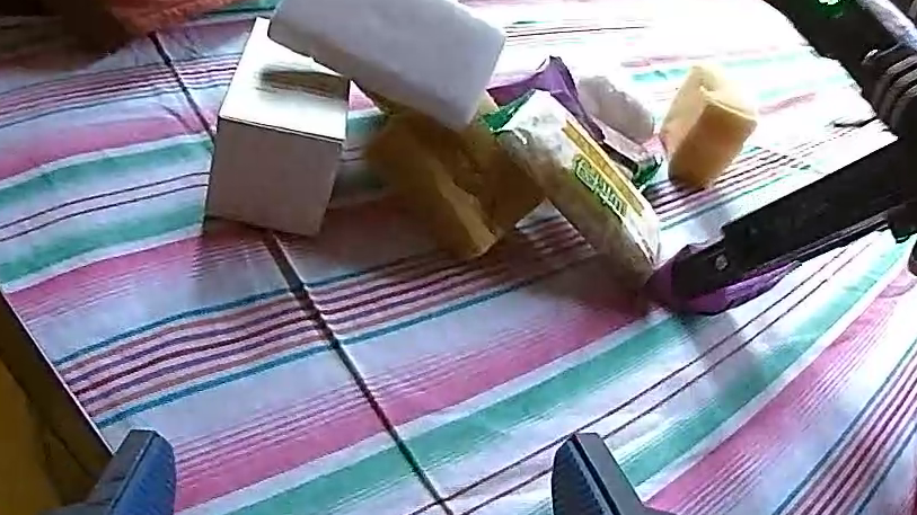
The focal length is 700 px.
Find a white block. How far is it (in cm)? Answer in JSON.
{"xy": [280, 138], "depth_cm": 26.1}
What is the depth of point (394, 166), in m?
0.30
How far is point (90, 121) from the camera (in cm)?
32.3
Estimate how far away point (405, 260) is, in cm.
29.5
